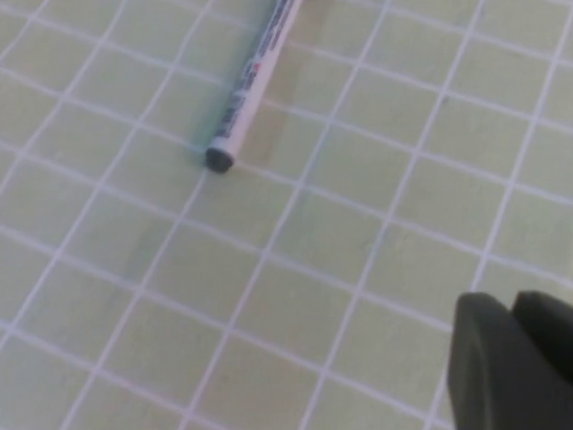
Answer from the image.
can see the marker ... True
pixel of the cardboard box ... No cardboard box in view
